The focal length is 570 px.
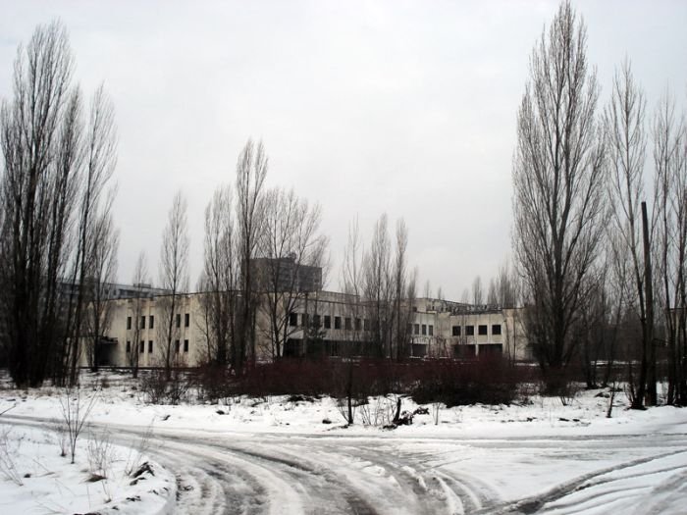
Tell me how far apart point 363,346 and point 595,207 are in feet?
44.1

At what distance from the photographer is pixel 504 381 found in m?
18.2

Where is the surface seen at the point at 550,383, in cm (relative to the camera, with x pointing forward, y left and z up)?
(1973, -718, -437)

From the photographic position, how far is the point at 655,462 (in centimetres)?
856

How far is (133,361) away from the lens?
2172 inches

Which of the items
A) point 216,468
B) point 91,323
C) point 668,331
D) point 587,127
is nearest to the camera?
point 216,468

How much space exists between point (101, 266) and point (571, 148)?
1272 inches

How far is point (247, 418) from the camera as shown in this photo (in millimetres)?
16172

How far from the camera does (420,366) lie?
18812mm

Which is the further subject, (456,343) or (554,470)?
(456,343)

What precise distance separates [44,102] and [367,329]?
2185 centimetres

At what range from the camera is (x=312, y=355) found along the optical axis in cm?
2466

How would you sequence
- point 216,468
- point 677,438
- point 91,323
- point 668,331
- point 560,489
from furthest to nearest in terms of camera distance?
point 91,323, point 668,331, point 677,438, point 216,468, point 560,489

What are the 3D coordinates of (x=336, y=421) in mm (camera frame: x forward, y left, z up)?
(15328, 199, -4427)

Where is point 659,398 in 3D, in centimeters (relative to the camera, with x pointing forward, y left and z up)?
(1950, -1084, -486)

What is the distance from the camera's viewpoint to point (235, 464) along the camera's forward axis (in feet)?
30.6

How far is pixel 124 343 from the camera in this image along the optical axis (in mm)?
65688

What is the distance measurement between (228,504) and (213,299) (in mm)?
31602

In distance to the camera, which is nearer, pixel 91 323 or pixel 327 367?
pixel 327 367

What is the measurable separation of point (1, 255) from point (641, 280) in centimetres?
2857

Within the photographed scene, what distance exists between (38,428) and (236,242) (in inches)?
880

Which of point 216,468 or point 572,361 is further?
point 572,361

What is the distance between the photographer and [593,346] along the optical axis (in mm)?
29969
